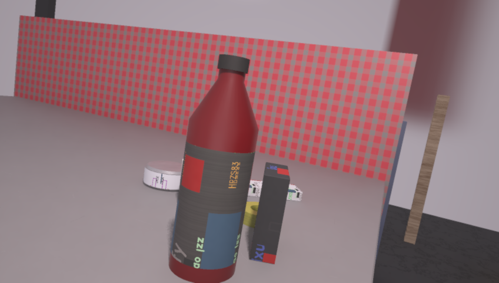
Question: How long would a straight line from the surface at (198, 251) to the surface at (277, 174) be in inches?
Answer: 4.7

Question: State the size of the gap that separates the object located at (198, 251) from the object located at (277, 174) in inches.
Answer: 0.9

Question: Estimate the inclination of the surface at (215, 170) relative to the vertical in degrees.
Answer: 0

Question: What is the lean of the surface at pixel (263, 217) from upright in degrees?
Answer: 0

